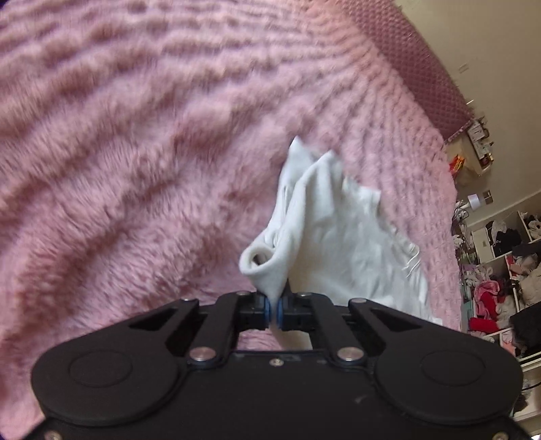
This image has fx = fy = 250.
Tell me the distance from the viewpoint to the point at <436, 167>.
122.1 centimeters
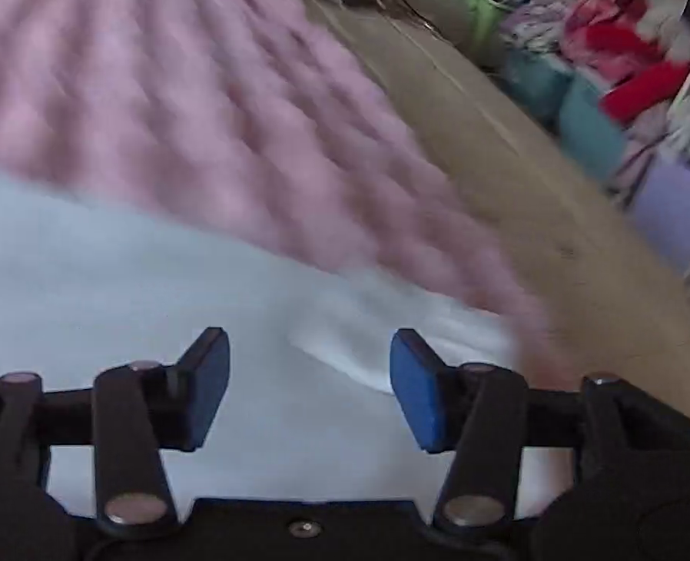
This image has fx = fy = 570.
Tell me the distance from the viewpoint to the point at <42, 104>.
33.5 centimeters
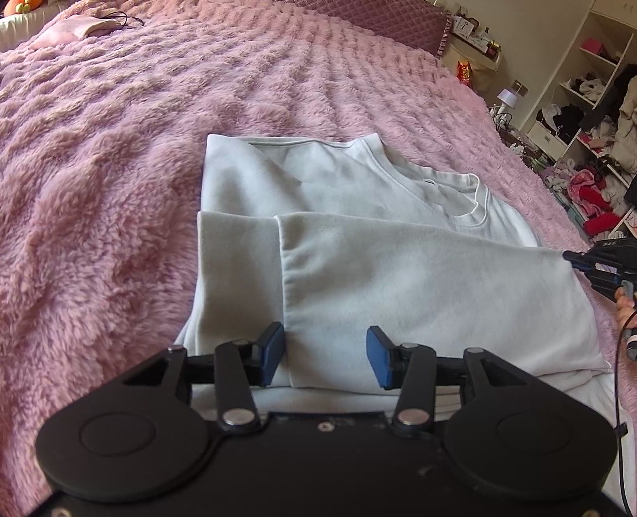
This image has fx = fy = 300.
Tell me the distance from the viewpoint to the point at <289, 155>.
27.6 centimeters
